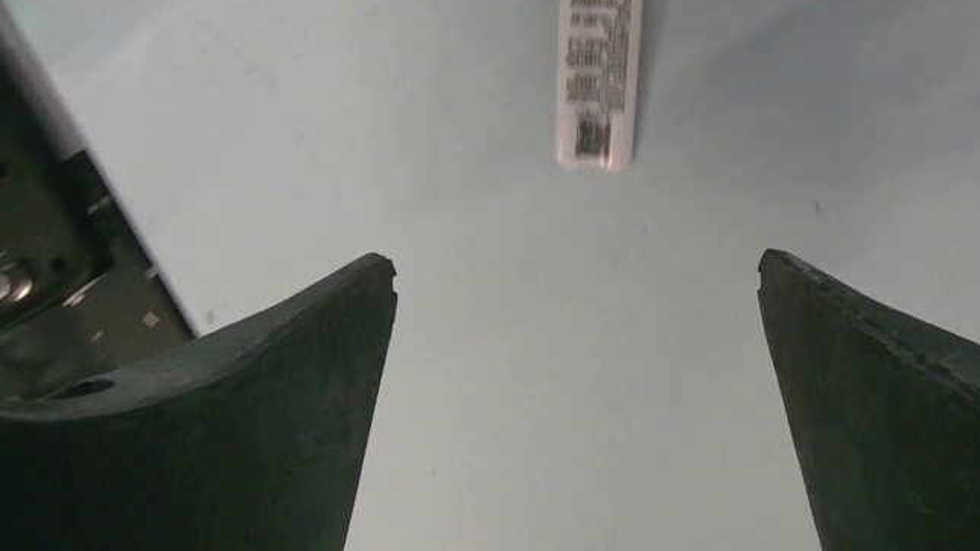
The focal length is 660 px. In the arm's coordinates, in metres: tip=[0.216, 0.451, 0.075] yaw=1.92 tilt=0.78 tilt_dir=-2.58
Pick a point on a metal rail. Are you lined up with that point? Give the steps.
Metal rail: at (37, 84)
Going straight down, the gripper lands at: (612, 222)
Gap right in the image ≈ -0.213 m
Gap up in the image ≈ 0.044 m
Image right, in the arm's axes = (cos(yaw), sin(yaw)) = (cos(1.92), sin(1.92)) = (-0.342, 0.940)
Image up, in the arm's axes = (-sin(yaw), cos(yaw)) = (-0.940, -0.342)
Move = gap right × image right + gap up × image up = -0.213 × (-0.342, 0.940) + 0.044 × (-0.940, -0.342) = (0.031, -0.215) m
Goal = tip + move = (0.216, 0.451) + (0.031, -0.215) = (0.247, 0.236) m
Distance to move = √(0.031² + (-0.215)²) = 0.217 m
Lined up (within 0.02 m)? 0.217 ≥ 0.02, so no
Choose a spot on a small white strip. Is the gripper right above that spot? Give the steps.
Small white strip: at (597, 70)
Going straight down, the gripper lands at: (612, 222)
Gap right in the image ≈ -0.004 m
Gap up in the image ≈ 0.046 m
Image right, in the arm's axes = (cos(yaw), sin(yaw)) = (cos(1.92), sin(1.92)) = (-0.342, 0.940)
Image up, in the arm's axes = (-sin(yaw), cos(yaw)) = (-0.940, -0.342)
Move = gap right × image right + gap up × image up = -0.004 × (-0.342, 0.940) + 0.046 × (-0.940, -0.342) = (-0.042, -0.019) m
Goal = tip + move = (0.216, 0.451) + (-0.042, -0.019) = (0.174, 0.432) m
Distance to move = √((-0.042)² + (-0.019)²) = 0.046 m
Lined up (within 0.02 m)? 0.046 ≥ 0.02, so no
